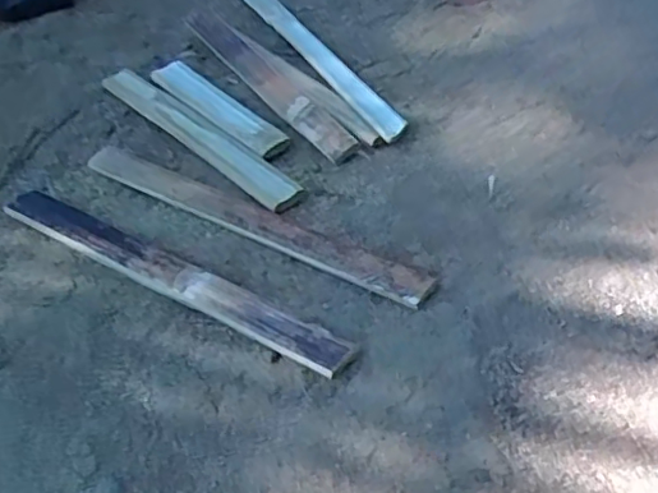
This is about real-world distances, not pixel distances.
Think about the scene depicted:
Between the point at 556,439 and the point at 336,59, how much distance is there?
0.501 meters

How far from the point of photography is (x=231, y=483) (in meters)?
0.512

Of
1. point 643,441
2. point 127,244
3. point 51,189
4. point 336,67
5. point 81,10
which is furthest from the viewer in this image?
point 81,10

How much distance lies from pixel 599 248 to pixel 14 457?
46.7 cm

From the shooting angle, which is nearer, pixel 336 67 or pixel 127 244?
pixel 127 244

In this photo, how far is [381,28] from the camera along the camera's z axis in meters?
0.925

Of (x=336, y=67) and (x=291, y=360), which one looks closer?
(x=291, y=360)

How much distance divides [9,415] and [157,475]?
12.2 centimetres

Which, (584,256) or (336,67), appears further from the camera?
(336,67)

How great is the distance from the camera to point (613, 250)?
61.4cm

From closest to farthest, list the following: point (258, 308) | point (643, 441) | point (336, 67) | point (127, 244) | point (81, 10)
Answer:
point (643, 441) < point (258, 308) < point (127, 244) < point (336, 67) < point (81, 10)

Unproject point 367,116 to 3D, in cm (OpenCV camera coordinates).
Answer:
(3.8, -13.0, 76.0)

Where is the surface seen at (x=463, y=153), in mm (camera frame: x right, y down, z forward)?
(130, -90, 732)

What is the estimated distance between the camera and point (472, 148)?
73.7cm

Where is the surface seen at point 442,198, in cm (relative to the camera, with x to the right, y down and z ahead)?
(10.4, -4.4, 69.2)

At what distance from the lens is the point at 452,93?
0.812 metres

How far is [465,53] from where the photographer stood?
873 millimetres

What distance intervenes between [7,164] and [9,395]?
1.007 ft

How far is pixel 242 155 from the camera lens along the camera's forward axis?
74.4 cm

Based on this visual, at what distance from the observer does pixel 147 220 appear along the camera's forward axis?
0.696m

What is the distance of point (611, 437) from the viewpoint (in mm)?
522

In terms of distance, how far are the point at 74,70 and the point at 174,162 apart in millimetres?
248

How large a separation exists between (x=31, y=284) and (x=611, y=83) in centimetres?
60.8
